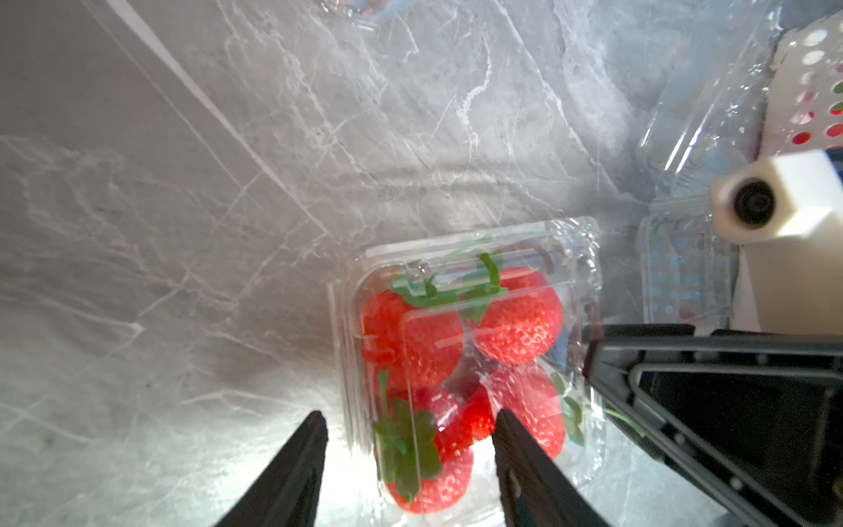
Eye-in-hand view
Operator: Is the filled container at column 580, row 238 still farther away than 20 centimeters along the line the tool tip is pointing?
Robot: No
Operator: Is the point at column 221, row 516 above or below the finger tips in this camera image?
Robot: Below
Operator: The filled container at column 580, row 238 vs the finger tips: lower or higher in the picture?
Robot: Higher
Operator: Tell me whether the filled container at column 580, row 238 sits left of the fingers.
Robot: No
